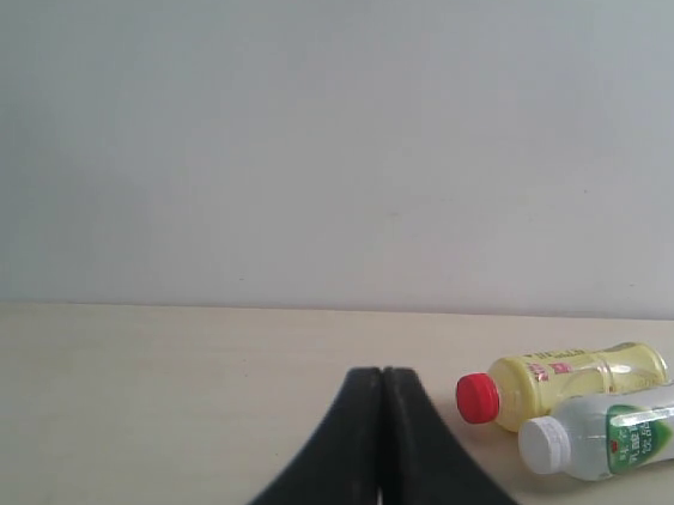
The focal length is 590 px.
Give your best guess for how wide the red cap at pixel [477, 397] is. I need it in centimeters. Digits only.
3.8
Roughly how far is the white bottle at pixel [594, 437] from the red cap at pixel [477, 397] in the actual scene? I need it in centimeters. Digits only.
9.5
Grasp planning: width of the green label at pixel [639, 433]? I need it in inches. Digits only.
1.6
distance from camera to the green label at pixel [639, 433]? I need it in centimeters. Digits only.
44.7
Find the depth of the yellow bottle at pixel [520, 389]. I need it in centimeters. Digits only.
48.9
